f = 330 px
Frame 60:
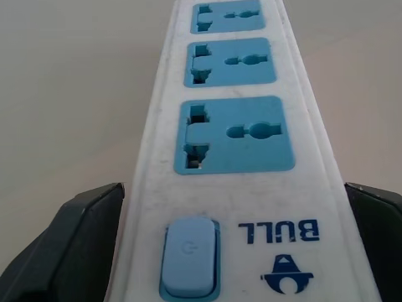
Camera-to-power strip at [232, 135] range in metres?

About 0.098 m

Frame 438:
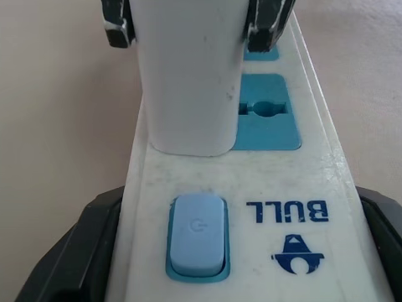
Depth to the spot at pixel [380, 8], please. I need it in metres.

About 0.213 m

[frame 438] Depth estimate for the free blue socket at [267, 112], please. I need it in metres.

About 0.104 m

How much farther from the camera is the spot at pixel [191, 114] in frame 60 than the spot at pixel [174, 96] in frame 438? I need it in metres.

0.028 m

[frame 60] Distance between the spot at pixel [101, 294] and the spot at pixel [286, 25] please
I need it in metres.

About 0.120 m

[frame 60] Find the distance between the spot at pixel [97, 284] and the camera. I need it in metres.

About 0.078 m

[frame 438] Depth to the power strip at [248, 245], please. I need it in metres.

About 0.070 m

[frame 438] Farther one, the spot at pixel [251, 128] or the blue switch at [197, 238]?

The spot at pixel [251, 128]

